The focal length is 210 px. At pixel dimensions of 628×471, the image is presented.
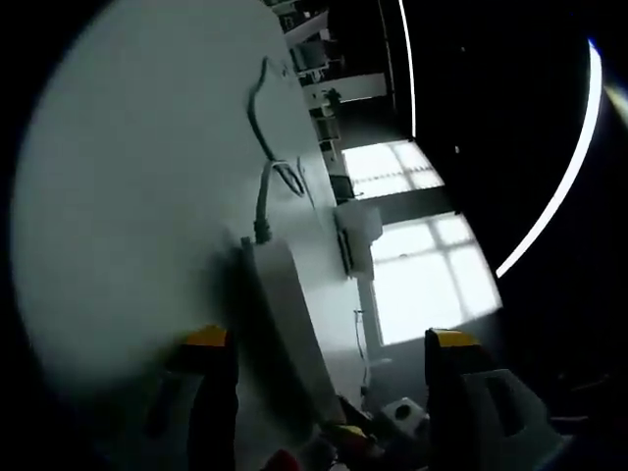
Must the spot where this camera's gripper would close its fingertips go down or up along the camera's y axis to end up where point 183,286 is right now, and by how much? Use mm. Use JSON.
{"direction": "up", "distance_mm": 23}

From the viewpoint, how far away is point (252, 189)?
0.197 m

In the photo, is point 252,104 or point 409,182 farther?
point 409,182

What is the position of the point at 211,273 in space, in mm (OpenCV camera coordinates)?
(-74, 24, 116)

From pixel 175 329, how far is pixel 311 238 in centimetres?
36.3

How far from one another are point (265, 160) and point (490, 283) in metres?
3.206

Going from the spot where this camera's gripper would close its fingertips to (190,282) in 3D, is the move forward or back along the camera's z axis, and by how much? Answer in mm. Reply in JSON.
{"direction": "back", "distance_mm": 29}

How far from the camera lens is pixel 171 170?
0.292ft

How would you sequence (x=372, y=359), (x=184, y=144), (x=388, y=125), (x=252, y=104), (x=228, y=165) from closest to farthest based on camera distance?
(x=184, y=144) → (x=228, y=165) → (x=252, y=104) → (x=372, y=359) → (x=388, y=125)

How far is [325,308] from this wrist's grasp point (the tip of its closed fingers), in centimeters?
31.7

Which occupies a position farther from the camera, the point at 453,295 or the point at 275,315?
the point at 453,295

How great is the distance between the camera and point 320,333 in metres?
0.340

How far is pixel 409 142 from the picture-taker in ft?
13.734

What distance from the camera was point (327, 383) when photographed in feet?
0.465

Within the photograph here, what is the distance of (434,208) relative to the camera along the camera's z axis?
3.080 metres

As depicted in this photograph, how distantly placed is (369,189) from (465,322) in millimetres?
2726

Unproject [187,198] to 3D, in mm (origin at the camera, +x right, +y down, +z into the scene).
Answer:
(-84, -22, 103)

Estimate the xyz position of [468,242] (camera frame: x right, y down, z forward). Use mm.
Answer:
(2157, 117, 2624)

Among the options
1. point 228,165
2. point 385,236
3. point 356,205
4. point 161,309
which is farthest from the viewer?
point 385,236

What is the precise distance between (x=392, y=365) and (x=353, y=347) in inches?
71.73

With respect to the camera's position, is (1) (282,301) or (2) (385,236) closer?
(1) (282,301)

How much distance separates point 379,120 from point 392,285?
175.68 inches

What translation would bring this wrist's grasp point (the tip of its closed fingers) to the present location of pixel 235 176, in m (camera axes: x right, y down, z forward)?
(-0.079, -0.103, 0.041)

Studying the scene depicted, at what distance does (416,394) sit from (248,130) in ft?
9.353

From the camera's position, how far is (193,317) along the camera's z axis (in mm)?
89

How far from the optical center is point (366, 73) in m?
4.103

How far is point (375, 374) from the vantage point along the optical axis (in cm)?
204.9
